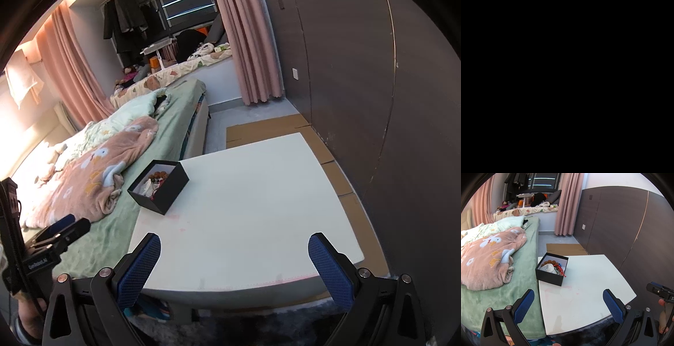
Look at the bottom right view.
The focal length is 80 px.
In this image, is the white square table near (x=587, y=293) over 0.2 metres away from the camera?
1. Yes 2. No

1

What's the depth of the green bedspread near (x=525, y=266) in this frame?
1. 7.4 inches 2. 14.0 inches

2

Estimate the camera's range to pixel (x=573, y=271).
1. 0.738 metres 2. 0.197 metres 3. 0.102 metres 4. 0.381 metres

4

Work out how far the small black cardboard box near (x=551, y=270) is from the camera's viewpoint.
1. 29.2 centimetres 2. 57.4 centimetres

1

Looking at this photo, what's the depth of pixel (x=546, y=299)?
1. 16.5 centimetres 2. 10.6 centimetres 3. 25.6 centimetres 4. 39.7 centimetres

3

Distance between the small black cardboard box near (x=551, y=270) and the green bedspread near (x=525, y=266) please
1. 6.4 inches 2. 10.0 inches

1

